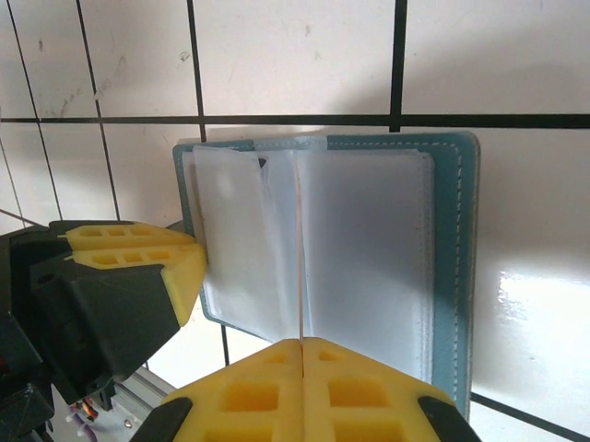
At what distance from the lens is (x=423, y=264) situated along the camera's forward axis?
0.121 m

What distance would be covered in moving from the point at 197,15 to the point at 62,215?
0.240 metres

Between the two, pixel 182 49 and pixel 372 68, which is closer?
pixel 372 68

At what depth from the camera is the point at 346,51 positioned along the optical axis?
0.128 meters

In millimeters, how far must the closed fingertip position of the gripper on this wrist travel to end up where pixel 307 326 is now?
73

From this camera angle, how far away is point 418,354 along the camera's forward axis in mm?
132

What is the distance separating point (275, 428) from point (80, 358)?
0.135m

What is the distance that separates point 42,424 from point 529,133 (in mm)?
196

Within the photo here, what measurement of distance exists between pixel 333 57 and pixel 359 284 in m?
0.084

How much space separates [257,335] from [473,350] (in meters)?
0.106

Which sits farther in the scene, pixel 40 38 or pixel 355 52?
pixel 40 38

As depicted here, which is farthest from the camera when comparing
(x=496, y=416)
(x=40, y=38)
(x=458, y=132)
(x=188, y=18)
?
(x=40, y=38)

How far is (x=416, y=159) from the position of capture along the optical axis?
4.41 inches

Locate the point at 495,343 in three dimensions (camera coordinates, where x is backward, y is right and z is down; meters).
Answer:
(-0.126, 0.070, 0.042)

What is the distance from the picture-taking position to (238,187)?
0.166 metres

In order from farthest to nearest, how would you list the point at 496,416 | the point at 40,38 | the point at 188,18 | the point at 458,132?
the point at 40,38, the point at 188,18, the point at 496,416, the point at 458,132

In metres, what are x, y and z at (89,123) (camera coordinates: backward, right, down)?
(-0.247, -0.140, -0.069)

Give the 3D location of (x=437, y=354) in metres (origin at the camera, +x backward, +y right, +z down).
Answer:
(-0.128, 0.050, 0.046)

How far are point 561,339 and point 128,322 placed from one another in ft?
0.530

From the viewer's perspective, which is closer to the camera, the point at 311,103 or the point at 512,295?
the point at 512,295

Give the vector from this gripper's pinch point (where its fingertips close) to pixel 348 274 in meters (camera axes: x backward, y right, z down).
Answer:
(-0.048, 0.019, -0.015)

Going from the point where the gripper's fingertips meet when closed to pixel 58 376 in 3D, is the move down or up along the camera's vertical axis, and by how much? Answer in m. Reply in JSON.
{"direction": "down", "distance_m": 0.028}

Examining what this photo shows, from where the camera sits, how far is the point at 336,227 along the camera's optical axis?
0.139 meters

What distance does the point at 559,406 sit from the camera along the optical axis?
0.392ft

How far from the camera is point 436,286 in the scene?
0.121 metres

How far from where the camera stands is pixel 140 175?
8.94 inches

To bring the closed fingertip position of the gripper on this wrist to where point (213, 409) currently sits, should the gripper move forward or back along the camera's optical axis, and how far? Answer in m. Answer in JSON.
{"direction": "back", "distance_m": 0.032}
